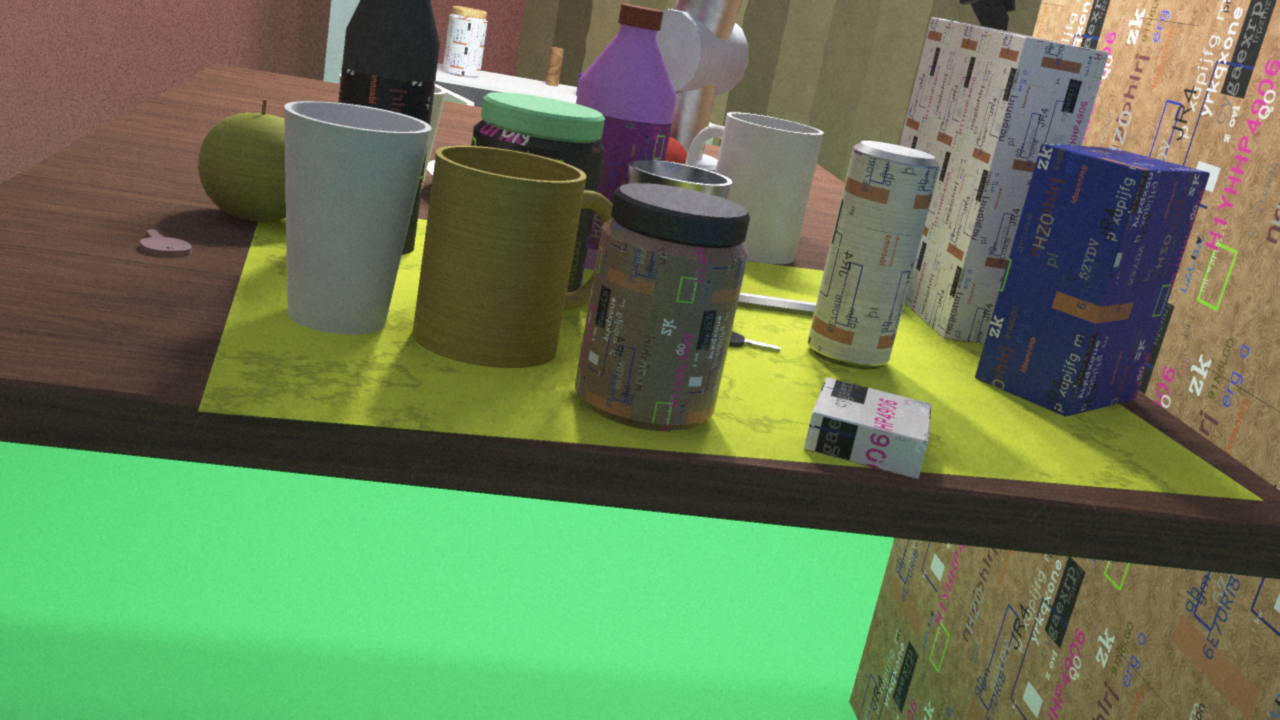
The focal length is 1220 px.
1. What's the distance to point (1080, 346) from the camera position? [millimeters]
731
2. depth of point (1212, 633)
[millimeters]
1110
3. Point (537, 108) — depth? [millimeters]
714
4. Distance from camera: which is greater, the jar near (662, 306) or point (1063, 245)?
point (1063, 245)
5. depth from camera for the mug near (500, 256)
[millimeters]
622
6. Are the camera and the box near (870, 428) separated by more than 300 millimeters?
yep
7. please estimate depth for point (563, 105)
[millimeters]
748
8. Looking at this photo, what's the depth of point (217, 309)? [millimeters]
649
